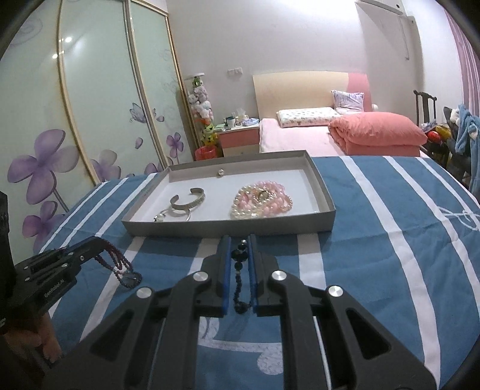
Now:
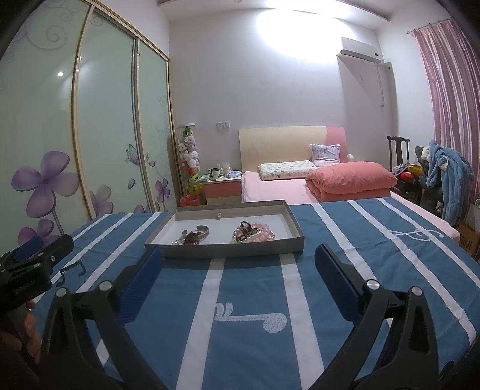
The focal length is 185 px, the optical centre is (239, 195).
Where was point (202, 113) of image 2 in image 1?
[210, 61]
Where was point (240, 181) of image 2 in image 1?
[257, 128]
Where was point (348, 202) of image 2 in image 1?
[384, 157]
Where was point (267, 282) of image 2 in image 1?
hidden
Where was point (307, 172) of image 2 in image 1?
[330, 120]
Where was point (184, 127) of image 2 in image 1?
[193, 78]
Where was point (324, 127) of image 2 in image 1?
[345, 74]
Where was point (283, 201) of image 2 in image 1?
[305, 152]
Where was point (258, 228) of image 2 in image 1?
[269, 191]
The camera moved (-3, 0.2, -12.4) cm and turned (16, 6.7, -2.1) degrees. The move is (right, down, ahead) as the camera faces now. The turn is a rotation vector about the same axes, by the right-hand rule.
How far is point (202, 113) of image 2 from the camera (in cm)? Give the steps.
In image 1: (210, 61)
Lens distortion: too large to triangulate
Estimated depth ≈ 221.5 cm
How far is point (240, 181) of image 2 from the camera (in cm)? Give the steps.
In image 1: (257, 128)
Lens distortion: small
Without the rotation = (257, 128) rotated by (-16, -6.7, 2.1) degrees = (236, 183)
Disparity in x = 236 − 240 = -4 px, too small to triangulate
Estimated depth ≈ 210.6 cm
